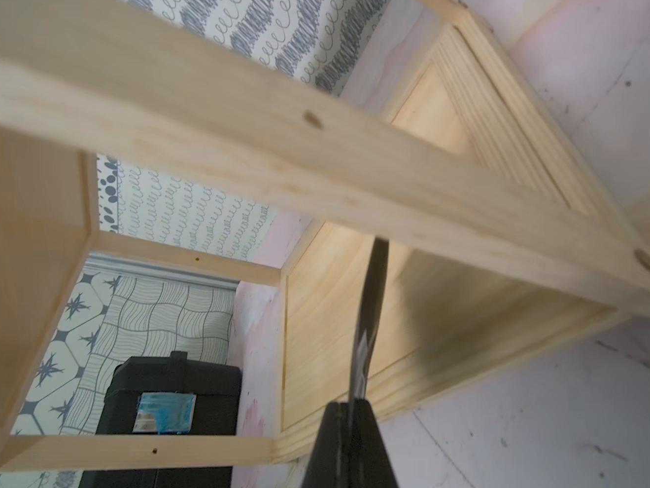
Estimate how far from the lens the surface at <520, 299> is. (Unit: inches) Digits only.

4

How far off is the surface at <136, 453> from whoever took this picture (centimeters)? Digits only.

26

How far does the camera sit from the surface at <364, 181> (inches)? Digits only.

2

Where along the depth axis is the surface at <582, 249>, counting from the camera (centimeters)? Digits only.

7

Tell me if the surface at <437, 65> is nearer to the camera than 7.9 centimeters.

no

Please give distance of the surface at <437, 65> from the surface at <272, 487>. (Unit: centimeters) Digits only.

38

